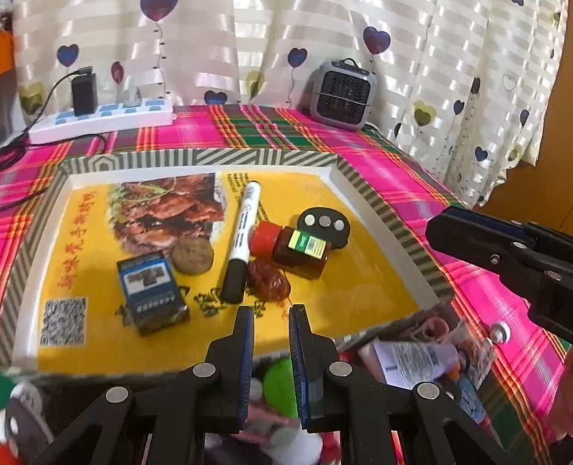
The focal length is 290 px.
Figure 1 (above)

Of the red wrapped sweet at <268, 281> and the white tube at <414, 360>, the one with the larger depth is the red wrapped sweet.
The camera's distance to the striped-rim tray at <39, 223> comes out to seventeen centimetres.
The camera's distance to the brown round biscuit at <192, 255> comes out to nineteen centimetres.
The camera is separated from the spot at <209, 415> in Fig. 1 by six centimetres.
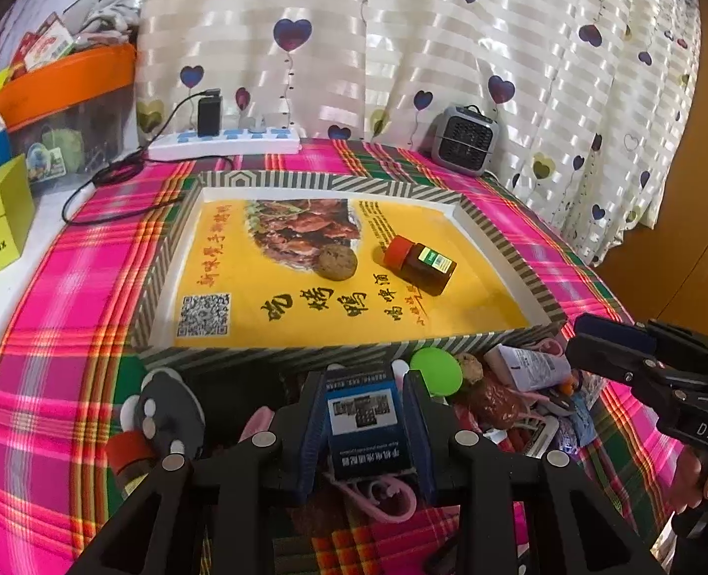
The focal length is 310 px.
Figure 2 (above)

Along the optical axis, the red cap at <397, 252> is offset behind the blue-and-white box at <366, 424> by twelve centimetres.
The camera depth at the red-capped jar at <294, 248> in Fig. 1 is twenty centimetres.
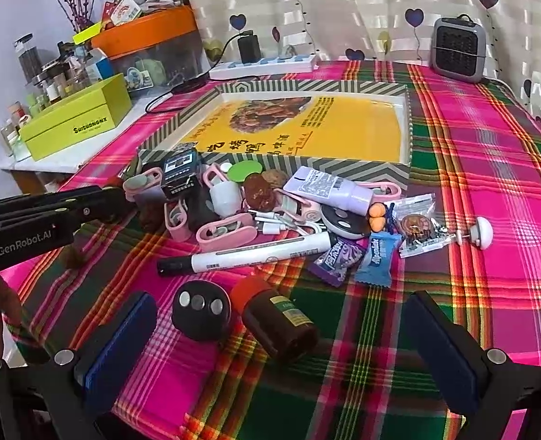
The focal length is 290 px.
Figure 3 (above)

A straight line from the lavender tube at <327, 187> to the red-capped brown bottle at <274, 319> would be eleven centimetres long.
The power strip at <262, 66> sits sixty centimetres from the camera.
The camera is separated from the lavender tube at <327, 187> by twenty-two centimetres.
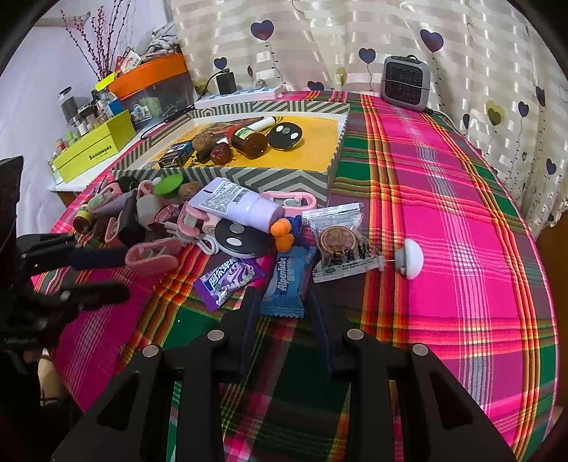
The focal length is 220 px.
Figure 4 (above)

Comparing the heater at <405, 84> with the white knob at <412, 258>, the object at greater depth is the heater.
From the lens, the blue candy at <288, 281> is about thirteen centimetres away.
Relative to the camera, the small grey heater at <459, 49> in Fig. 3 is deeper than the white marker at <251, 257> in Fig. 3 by twenty-one centimetres.
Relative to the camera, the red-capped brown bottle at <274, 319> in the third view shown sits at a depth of fifteen centimetres.
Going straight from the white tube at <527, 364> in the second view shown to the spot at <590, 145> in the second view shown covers seventy-nine centimetres.
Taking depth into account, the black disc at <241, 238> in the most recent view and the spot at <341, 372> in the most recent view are ten centimetres apart.
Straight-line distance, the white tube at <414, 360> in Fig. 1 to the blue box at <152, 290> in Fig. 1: seventeen centimetres.
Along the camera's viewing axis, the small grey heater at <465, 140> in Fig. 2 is fifty-two centimetres out.
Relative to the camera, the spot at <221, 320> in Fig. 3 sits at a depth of eighteen centimetres.
